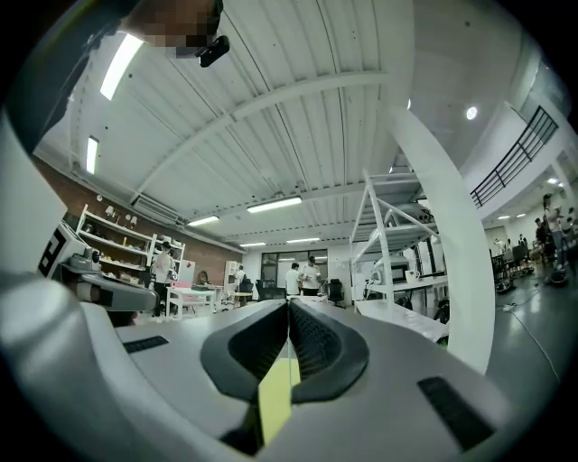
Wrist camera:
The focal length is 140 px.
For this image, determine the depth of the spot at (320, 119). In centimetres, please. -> About 141.1 cm.
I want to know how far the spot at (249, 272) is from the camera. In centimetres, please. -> About 512.0 cm.
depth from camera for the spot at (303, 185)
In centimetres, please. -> About 266.7 cm.
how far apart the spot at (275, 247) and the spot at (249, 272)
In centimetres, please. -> About 142.7 cm.
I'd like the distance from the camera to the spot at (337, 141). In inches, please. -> About 66.6 in.
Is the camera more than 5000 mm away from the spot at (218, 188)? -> No.
